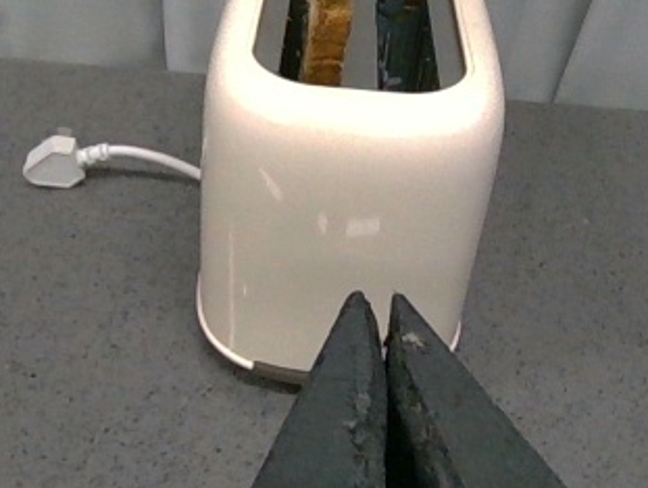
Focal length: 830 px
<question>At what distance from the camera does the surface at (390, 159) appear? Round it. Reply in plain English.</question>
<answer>Measured from the camera, the surface at (390, 159) is 32 cm away.</answer>
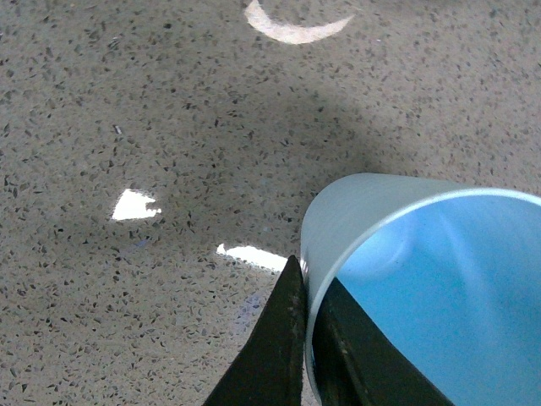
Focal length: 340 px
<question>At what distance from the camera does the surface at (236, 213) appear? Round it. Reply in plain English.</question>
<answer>Measured from the camera, the surface at (236, 213) is 15 cm away.</answer>
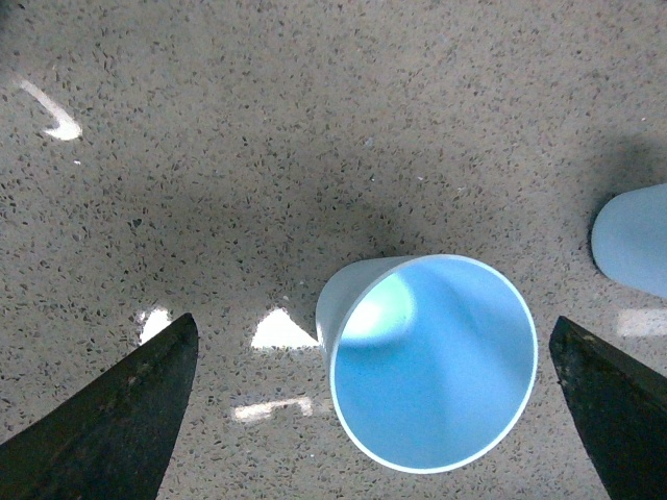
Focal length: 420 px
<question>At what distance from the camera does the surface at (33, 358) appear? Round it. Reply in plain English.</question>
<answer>Measured from the camera, the surface at (33, 358) is 18 cm away.</answer>
